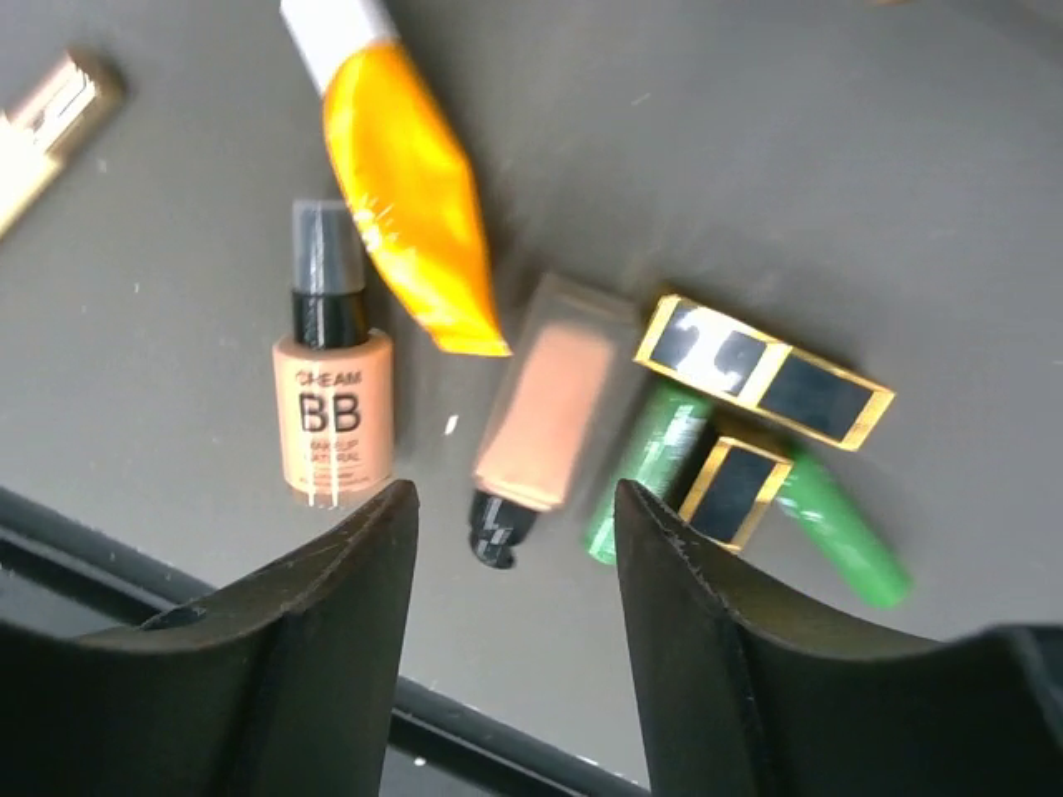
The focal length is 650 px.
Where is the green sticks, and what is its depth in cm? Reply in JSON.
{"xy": [841, 532], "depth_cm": 22.1}
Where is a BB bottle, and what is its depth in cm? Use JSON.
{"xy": [333, 407], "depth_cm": 19.9}
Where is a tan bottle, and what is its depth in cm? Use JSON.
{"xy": [548, 400], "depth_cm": 19.8}
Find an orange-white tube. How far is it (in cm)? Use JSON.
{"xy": [407, 208], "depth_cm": 18.2}
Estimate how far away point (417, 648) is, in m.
0.277
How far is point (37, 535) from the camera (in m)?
0.275
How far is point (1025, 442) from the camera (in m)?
0.221
